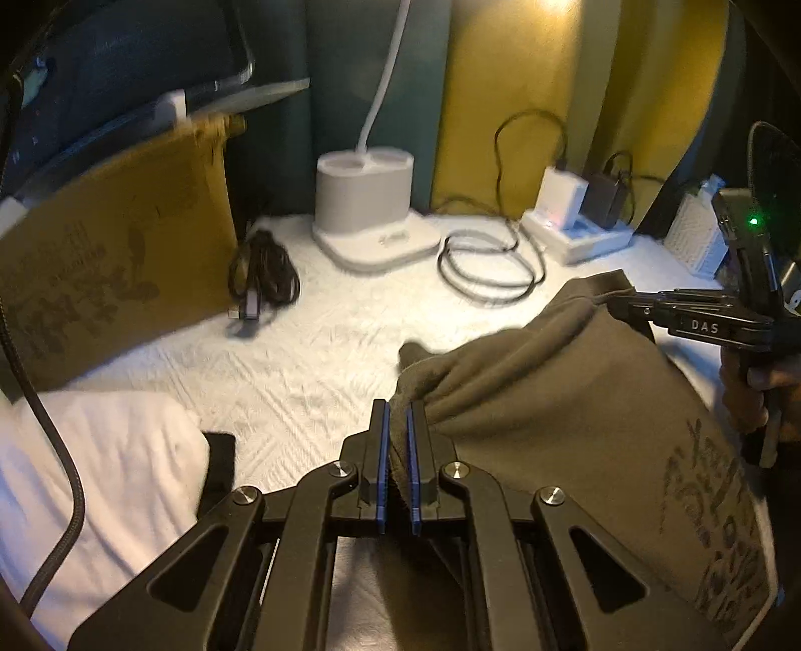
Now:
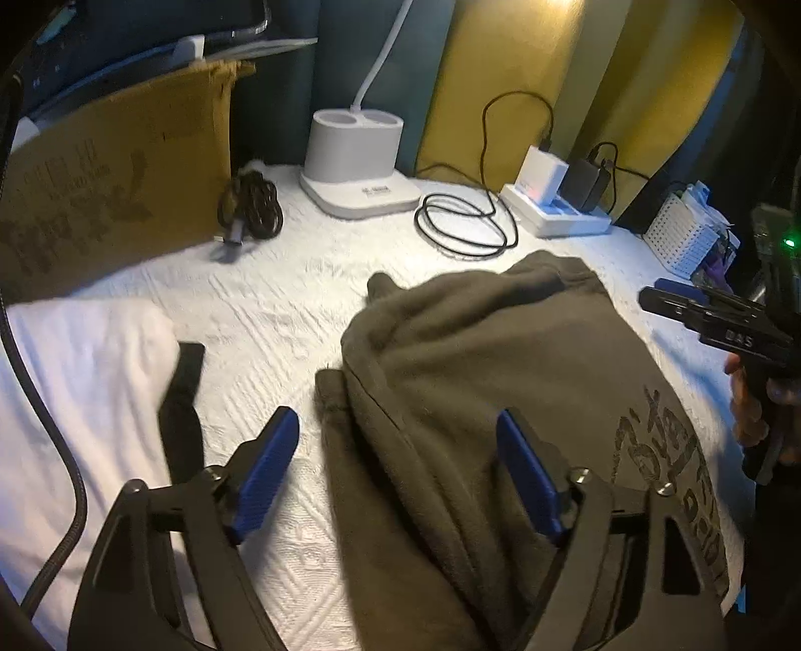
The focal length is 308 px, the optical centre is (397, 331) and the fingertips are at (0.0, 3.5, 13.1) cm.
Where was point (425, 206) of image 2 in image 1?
[446, 248]
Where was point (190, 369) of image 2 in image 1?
[222, 463]
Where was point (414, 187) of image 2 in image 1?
[432, 229]
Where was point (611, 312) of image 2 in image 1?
[650, 343]
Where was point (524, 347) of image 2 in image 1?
[569, 401]
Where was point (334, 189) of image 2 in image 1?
[349, 240]
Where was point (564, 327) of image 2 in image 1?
[606, 372]
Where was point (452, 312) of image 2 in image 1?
[490, 378]
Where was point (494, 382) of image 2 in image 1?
[538, 448]
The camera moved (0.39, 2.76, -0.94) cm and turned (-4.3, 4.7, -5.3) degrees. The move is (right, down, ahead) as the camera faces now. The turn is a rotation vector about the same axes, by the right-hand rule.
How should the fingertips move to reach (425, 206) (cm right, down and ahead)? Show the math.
Match in image 1: (446, 248)
Lens distortion: too large to triangulate
Depth ≈ 26.6 cm
Right of the camera ≈ 2.5 cm
Down from the camera ≈ -11.5 cm
From the fingertips = (right, down, depth) - fingertips = (2.5, -11.5, 26.6) - (0.0, 3.5, 13.1) = (2.5, -15.0, 13.5) cm
Would the fingertips close on that exact spot? no
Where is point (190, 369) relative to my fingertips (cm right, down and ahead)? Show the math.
Match in image 1: (222, 463)
Lens distortion: too large to triangulate
Depth ≈ 13.1 cm
Right of the camera ≈ -10.6 cm
Down from the camera ≈ 1.9 cm
From the fingertips = (right, down, depth) - fingertips = (-10.6, 1.9, 13.1) - (0.0, 3.5, 13.1) = (-10.6, -1.6, 0.0) cm
Would the fingertips close on that exact spot? no
